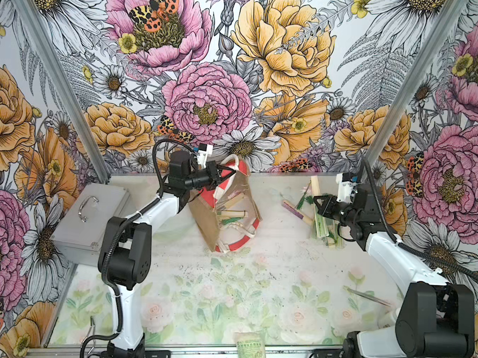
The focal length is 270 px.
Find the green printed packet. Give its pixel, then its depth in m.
(251, 345), 0.763 m
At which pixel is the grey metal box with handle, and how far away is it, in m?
(78, 236), 0.859 m
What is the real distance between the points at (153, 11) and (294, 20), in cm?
41.9
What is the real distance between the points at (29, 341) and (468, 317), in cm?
105.0
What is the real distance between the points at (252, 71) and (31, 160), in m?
0.752
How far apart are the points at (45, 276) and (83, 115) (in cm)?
59.3
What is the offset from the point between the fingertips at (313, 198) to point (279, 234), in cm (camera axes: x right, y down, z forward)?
-8.0, 13.7, 16.0
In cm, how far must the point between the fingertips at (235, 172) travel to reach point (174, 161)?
22.6
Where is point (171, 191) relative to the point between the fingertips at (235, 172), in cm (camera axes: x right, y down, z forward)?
-18.6, 6.6, -13.2
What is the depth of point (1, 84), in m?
0.686
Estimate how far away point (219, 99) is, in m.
0.995
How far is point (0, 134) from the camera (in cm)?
68.5
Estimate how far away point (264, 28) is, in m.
0.828
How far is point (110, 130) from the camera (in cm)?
108.6
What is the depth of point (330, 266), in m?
0.953
